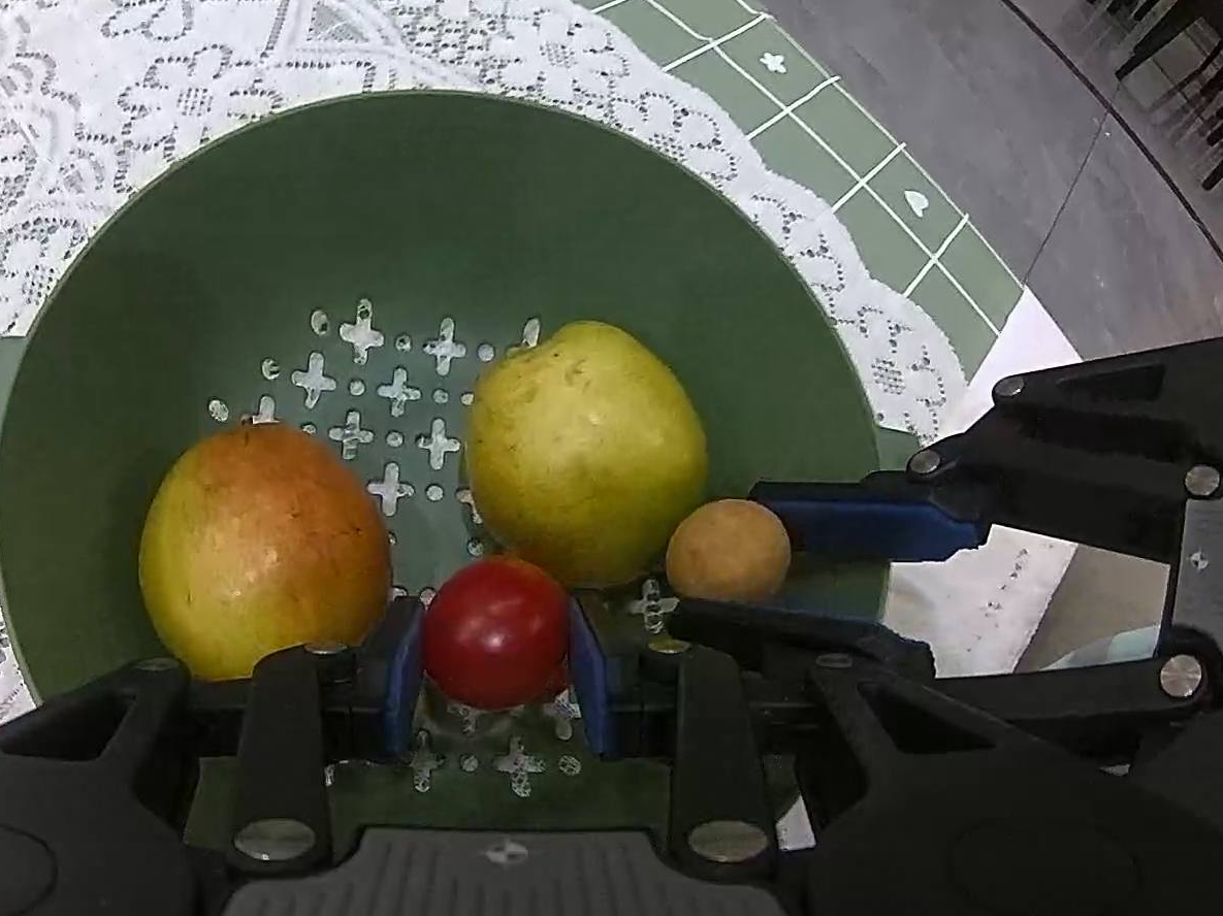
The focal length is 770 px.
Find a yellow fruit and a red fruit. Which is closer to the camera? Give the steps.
Yellow fruit: at (583, 430), depth: about 18.2 cm
Red fruit: at (497, 626), depth: about 13.8 cm
Comparison: 13.8 < 18.2
Answer: red fruit
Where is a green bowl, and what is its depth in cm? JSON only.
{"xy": [343, 258], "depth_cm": 22.0}
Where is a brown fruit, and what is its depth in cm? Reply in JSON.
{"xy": [727, 552], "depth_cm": 16.1}
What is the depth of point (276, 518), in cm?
16.1
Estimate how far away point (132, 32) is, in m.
0.277
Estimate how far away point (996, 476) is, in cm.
13.3
